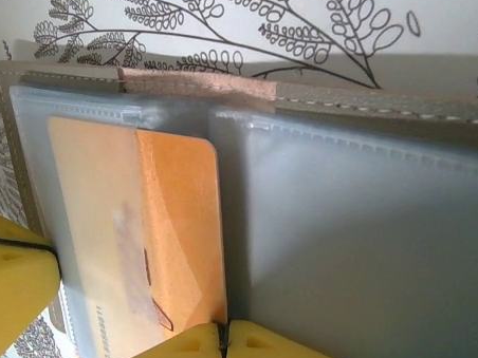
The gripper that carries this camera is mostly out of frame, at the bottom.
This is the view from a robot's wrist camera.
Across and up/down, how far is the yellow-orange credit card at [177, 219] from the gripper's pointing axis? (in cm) left by 1.0 cm, up by 2.9 cm
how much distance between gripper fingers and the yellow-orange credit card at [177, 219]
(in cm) 3.1 cm
